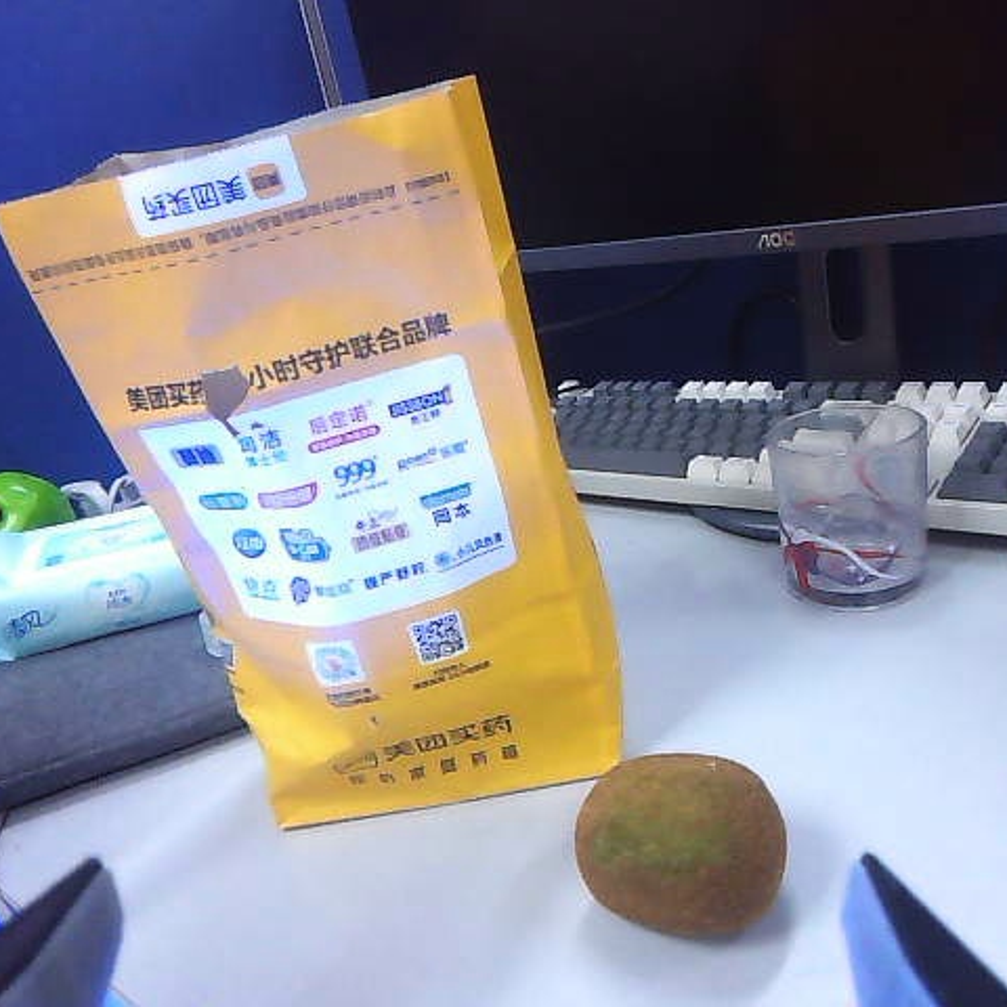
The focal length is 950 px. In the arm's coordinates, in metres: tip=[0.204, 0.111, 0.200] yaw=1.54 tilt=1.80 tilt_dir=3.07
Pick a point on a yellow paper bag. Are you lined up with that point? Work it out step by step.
Yellow paper bag: at (282, 309)
Spot straight below the gripper: below the picture
Error right in the picture ≈ -0.082 m
Error up in the picture ≈ 0.229 m
Picture right, in the arm's axes = (cos(yaw), sin(yaw)) = (cos(1.54), sin(1.54)) = (0.031, 1.000)
Picture up, in the arm's axes = (-sin(yaw), cos(yaw)) = (-1.000, 0.031)
Move = error right × picture right + error up × picture up = -0.082 × (0.031, 1.000) + 0.229 × (-1.000, 0.031) = (-0.232, -0.075) m
New position = tip + move = (0.204, 0.111) + (-0.232, -0.075) = (-0.028, 0.036) m
Length of the move = √((-0.232)² + (-0.075)²) = 0.244 m
Lined up (within 0.02 m)? 0.244 ≥ 0.02, so no
